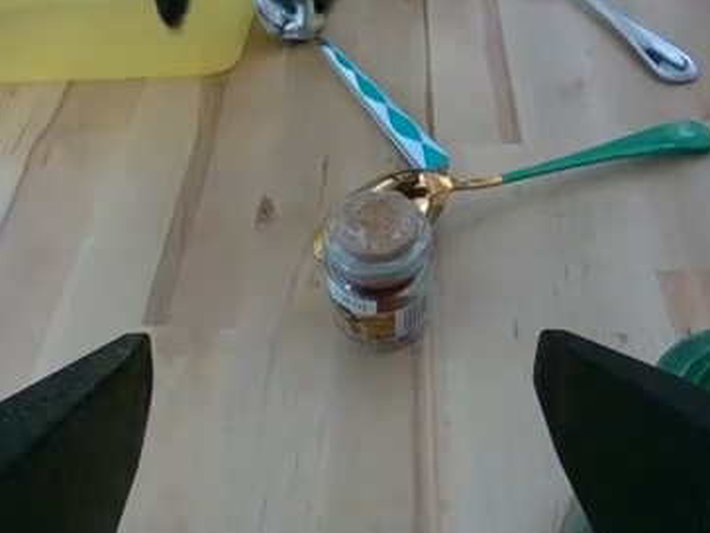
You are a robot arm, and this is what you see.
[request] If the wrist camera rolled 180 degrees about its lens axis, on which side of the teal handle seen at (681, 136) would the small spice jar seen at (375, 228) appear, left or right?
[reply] Right
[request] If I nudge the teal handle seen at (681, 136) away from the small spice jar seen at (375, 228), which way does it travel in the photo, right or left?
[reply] Right
